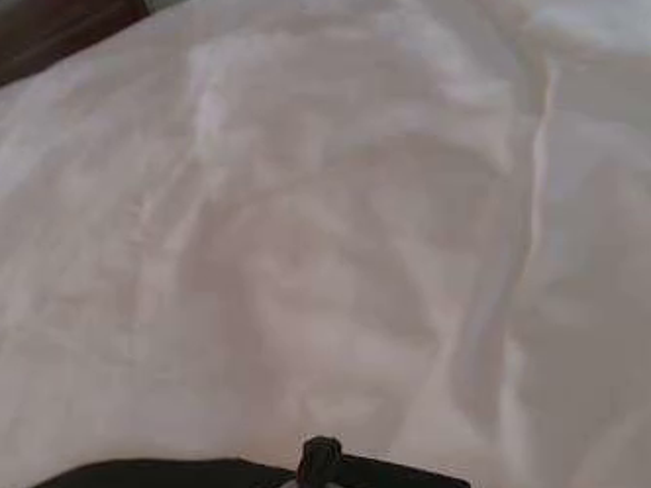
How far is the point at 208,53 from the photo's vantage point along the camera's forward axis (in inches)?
36.71

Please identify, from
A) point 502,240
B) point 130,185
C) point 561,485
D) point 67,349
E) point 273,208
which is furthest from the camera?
point 130,185

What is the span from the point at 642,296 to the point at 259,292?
213 millimetres

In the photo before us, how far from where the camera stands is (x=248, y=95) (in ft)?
2.344

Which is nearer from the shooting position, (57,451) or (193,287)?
(57,451)

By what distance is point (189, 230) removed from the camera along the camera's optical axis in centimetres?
55.8

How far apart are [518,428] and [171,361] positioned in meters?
0.212

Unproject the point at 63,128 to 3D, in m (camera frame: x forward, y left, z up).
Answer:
(0.911, 0.311, 0.137)

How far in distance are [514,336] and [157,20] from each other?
1.103 meters

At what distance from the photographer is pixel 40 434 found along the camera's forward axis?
42.3 centimetres

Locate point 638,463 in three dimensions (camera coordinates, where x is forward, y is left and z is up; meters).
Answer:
(0.268, -0.109, -0.077)

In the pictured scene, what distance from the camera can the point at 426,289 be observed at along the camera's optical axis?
1.333ft

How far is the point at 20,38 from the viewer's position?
272.7cm

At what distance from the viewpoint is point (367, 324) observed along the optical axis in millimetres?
404

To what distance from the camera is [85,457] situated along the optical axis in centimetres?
39.4

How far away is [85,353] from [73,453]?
8.7 cm

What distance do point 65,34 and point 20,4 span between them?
0.568 ft

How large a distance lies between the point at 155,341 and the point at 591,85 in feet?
1.045

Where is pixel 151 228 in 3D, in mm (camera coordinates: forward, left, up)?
(587, 133, 12)

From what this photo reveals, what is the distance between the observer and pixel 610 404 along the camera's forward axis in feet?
0.978

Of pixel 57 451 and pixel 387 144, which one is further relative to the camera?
pixel 387 144

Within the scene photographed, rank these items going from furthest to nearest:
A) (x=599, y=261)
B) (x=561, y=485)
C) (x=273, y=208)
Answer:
(x=273, y=208), (x=599, y=261), (x=561, y=485)

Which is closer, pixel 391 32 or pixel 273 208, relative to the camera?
pixel 273 208
